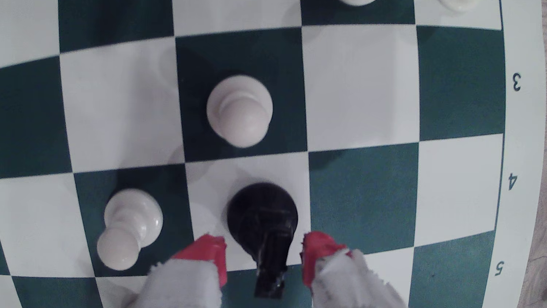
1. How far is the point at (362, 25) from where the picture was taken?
Roughly 0.131 m
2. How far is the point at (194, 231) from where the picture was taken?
Roughly 0.141 m
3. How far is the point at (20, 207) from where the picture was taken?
Roughly 0.133 m
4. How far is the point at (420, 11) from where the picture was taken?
Roughly 0.131 m
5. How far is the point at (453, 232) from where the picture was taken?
Roughly 0.152 m
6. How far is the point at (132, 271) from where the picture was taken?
Roughly 0.142 m
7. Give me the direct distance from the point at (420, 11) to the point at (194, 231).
Roughly 0.101 m
